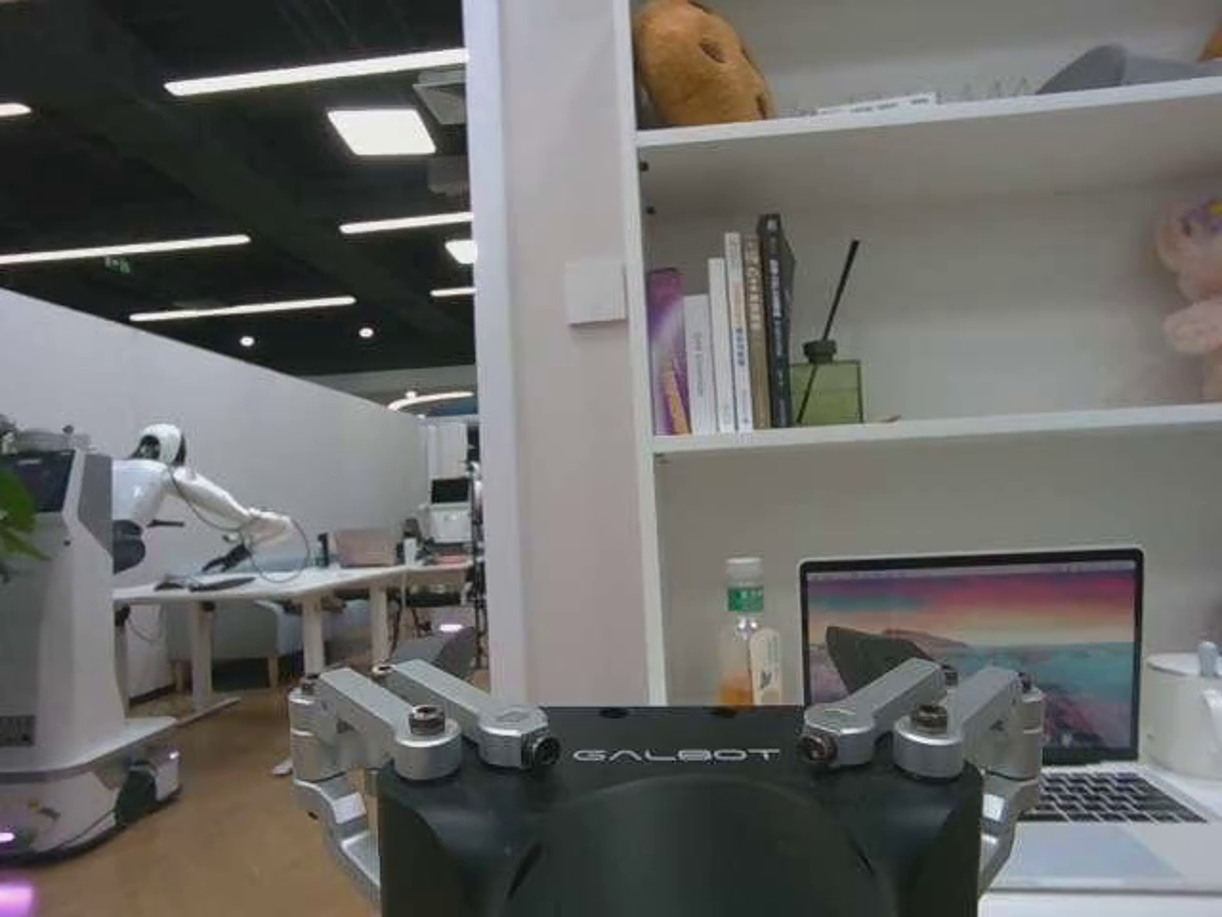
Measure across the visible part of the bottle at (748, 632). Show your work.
Real size ≈ 5.7 cm
Opposite edges: (722, 632), (774, 632)
Apparent size = 774 − 722 = 52 px
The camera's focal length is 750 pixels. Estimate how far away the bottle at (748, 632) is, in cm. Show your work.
Depth = focal length × real size / apparent size = 750 × 5.7 / 52 = 82.2 cm
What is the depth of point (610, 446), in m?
1.09
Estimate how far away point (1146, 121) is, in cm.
83.1
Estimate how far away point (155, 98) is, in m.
4.59
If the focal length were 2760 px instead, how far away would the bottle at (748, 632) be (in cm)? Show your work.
Depth = focal length × real size / apparent size = 2760 × 5.7 / 52 = 302.5 cm
